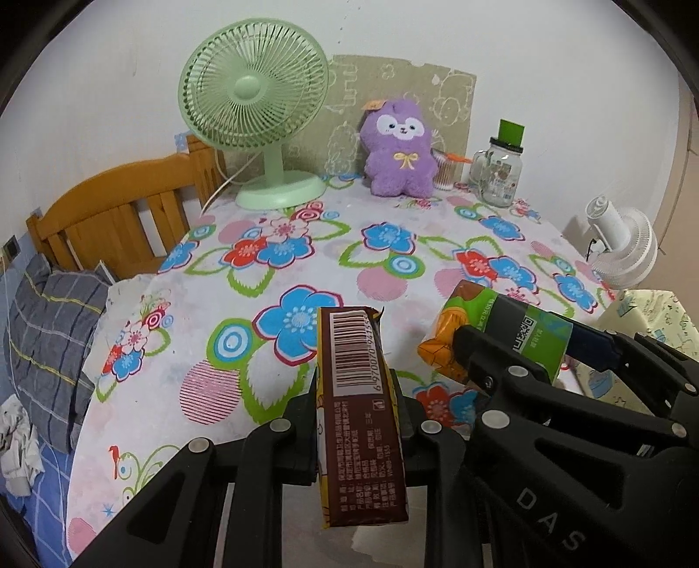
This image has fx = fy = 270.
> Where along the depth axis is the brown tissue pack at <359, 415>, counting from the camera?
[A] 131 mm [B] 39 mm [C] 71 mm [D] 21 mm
C
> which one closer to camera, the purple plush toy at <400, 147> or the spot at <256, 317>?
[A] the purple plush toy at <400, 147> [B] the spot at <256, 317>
B
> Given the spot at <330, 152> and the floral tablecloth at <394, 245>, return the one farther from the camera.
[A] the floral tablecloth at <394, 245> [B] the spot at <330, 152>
B
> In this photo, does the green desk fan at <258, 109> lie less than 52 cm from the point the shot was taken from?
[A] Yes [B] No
A
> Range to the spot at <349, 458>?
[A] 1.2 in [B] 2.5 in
B
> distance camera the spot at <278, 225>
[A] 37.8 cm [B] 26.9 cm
A
